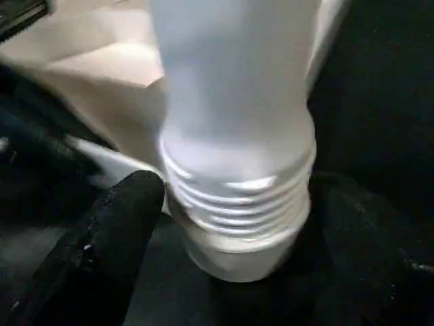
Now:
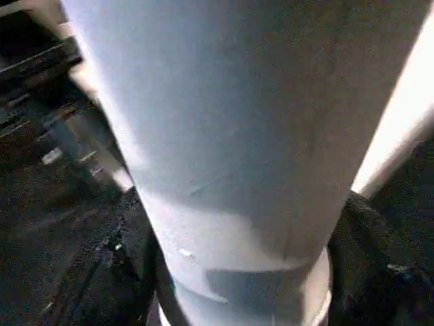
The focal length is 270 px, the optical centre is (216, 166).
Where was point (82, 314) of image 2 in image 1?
on the gripper
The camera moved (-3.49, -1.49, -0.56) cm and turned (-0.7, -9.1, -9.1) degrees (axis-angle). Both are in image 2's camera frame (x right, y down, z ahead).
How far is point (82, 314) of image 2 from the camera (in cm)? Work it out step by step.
Match in image 1: it moves with the camera, so can't triangulate
Depth: about 5.6 cm
